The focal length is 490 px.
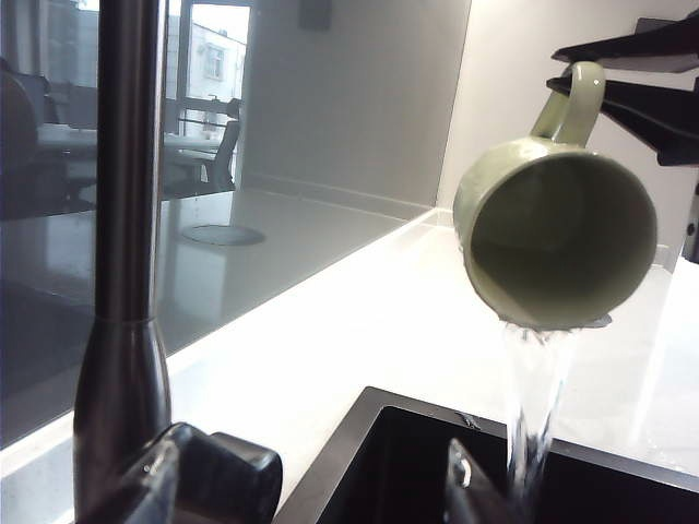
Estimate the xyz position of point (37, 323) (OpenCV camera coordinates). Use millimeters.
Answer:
(-177, 33, 274)

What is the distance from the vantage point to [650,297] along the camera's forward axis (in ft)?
3.141

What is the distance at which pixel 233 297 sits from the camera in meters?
0.469

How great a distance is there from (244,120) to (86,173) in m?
0.173

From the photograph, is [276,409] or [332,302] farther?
[332,302]

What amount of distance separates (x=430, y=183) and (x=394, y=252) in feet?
1.039

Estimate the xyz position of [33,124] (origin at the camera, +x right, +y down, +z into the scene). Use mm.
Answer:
(-162, -69, 248)

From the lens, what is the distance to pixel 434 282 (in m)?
0.879

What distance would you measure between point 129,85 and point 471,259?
17.8 cm

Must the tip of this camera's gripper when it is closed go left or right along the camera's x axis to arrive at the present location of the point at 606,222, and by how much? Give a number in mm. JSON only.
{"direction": "right", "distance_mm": 145}

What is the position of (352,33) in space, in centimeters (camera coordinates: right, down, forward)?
(-0.8, -28.0, 60.5)

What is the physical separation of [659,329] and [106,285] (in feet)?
2.657

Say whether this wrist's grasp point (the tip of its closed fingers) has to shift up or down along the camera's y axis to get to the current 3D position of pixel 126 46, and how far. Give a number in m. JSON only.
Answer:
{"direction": "up", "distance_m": 0.115}

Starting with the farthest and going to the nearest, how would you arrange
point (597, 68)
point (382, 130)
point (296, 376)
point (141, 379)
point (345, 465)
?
1. point (382, 130)
2. point (296, 376)
3. point (345, 465)
4. point (597, 68)
5. point (141, 379)

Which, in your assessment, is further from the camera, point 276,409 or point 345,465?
point 276,409

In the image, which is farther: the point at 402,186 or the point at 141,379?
the point at 402,186

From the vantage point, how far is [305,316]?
58.7cm

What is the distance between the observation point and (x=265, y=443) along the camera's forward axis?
0.378 meters

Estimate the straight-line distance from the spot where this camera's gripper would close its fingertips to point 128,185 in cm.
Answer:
14.5

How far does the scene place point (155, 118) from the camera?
192 millimetres

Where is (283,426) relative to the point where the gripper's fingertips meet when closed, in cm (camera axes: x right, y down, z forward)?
(-5.2, 9.4, 30.8)

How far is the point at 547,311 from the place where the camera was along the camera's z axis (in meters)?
0.272

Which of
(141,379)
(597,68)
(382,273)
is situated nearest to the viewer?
(141,379)

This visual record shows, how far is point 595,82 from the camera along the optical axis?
240 mm

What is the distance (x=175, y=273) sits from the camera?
381 millimetres

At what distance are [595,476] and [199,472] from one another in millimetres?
341

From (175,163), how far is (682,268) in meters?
1.168
